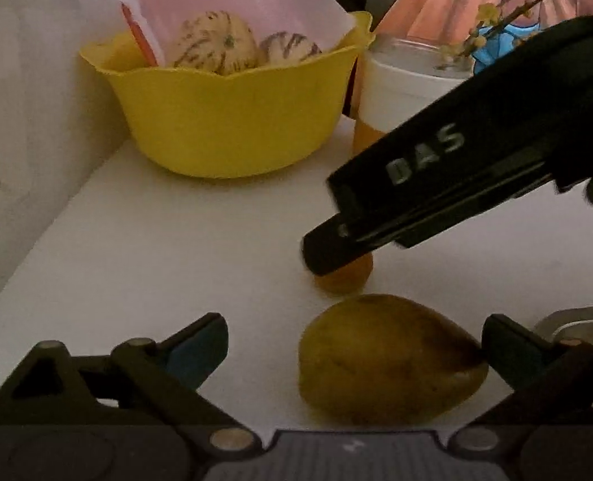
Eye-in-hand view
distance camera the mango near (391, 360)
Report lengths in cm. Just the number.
12.6
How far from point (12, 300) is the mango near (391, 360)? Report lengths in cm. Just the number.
19.4
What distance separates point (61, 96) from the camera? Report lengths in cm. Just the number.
23.9
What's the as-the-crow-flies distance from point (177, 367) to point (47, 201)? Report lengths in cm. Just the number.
19.6
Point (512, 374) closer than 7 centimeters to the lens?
No
